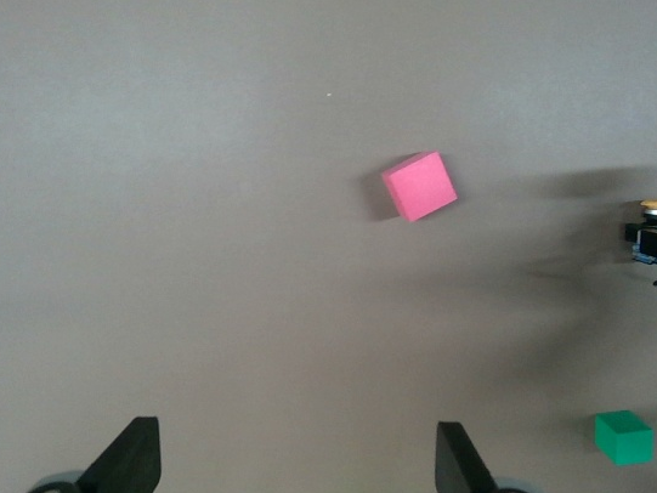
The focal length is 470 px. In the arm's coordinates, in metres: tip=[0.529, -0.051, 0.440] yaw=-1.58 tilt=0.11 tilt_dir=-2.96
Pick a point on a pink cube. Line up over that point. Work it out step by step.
Pink cube: at (419, 185)
Spot straight below the gripper: (312, 250)
Offset right in the image ≈ 0.124 m
Offset up in the image ≈ 0.081 m
Image right, in the arm's axes = (cos(yaw), sin(yaw)) = (cos(-1.58), sin(-1.58)) = (-0.009, -1.000)
Image up, in the arm's axes = (-sin(yaw), cos(yaw)) = (1.000, -0.009)
Move = offset right * image right + offset up * image up = 0.124 * (-0.009, -1.000) + 0.081 * (1.000, -0.009) = (0.080, -0.125) m
Target = tip + move = (0.529, -0.051) + (0.080, -0.125) = (0.609, -0.176) m
Distance to move = sqrt(0.080^2 + (-0.125)^2) = 0.148 m
Lined up before the move (within 0.02 m)? 0.148 >= 0.02, so no
